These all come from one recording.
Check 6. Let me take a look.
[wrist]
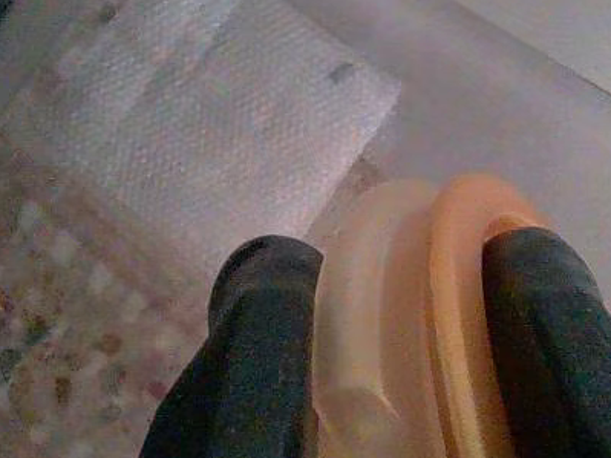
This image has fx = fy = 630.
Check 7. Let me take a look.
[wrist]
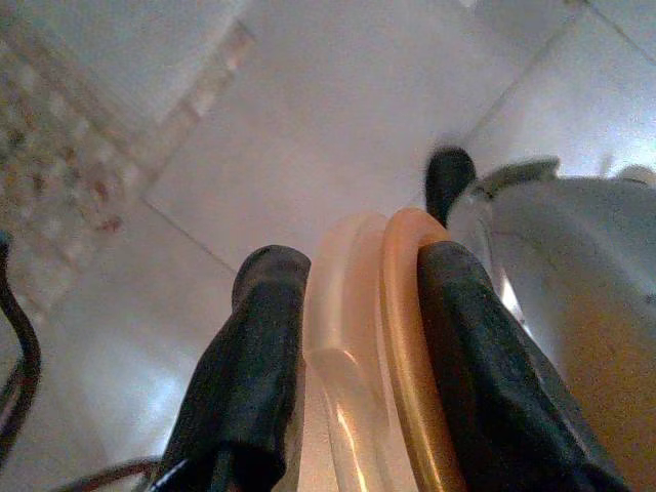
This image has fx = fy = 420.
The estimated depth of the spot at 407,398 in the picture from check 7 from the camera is 63 millimeters.
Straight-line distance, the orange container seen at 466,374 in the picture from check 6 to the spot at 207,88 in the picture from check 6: 609 millimeters.
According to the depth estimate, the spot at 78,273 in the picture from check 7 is 673 millimeters from the camera.
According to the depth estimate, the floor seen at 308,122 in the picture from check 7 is 573 millimeters from the camera.
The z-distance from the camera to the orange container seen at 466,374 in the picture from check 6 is 65 millimeters.
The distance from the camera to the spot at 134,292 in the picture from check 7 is 673 millimeters.
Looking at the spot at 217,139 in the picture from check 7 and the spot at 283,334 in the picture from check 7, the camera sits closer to the spot at 283,334 in the picture from check 7.
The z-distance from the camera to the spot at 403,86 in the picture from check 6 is 604 millimeters.
